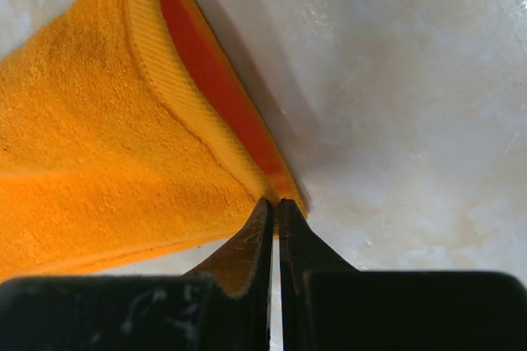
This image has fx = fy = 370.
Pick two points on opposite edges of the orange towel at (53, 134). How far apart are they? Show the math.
True size ≈ 12.2 cm
Opposite edges: (13, 53), (119, 264)
Size in the image = √((119 − 13)² + (264 − 53)²) = 236 px
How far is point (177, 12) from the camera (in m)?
0.134
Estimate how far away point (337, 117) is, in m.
0.145
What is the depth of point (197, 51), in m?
0.139
